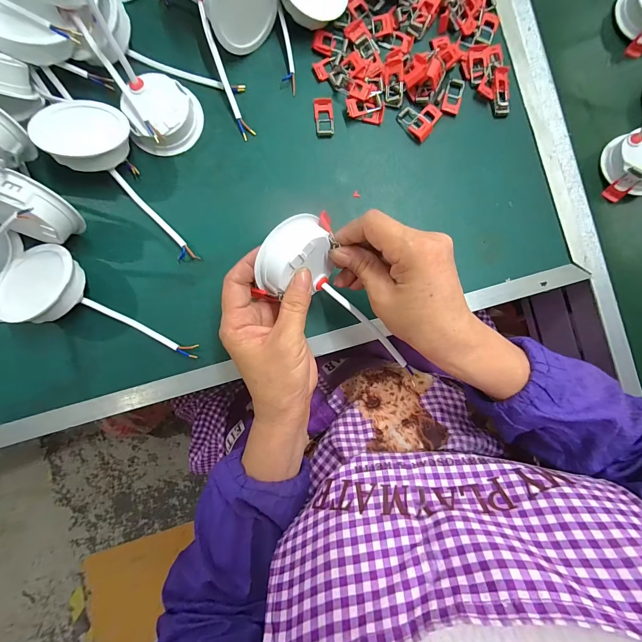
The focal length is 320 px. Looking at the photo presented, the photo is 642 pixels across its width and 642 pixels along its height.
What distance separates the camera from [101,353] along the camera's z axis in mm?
311

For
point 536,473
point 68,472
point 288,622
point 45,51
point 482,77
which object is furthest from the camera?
point 68,472

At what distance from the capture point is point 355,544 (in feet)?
0.660

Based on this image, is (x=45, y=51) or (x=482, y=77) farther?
(x=482, y=77)

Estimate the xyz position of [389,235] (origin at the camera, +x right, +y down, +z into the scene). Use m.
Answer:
(0.045, -0.055, 0.199)

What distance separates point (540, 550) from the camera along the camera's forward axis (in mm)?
175

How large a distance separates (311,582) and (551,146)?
440 mm

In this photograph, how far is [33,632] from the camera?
1.048m

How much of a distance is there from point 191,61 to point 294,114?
0.378 feet

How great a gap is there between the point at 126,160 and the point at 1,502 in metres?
1.466

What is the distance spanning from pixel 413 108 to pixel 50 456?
136.6 cm

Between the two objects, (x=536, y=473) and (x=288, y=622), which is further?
(x=536, y=473)

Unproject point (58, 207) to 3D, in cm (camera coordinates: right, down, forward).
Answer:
(-21.1, -9.2, 26.2)

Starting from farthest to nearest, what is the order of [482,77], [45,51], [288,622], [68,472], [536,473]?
[68,472], [482,77], [45,51], [536,473], [288,622]

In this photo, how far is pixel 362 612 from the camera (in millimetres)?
178

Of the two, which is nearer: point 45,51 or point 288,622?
point 288,622

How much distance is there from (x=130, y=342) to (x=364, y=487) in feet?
0.807

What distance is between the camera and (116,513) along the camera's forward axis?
1.066 meters

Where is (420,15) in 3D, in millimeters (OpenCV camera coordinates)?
(102, -313, 308)

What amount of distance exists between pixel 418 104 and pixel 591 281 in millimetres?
265

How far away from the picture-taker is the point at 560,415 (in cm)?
22.3

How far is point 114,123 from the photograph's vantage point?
0.279 m

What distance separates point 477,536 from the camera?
18.4 centimetres
